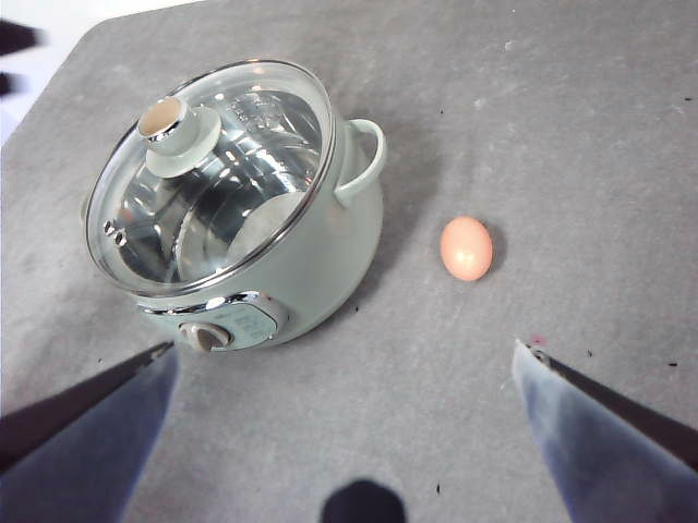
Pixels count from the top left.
Compute the distance between the fingertips and the lid @ x=213, y=175. Answer: 40.9 centimeters.
Along the gripper's pointing direction, how far is the fingertip plane from the egg @ x=468, y=248? Answer: 26.2 centimeters.
For the next grasp on the egg @ x=468, y=248, shift left or shift right? Answer: Right.
Teleop check — nudging the hand 40 centimeters forward, would it still be short of the pot @ x=296, y=274? Answer: No.
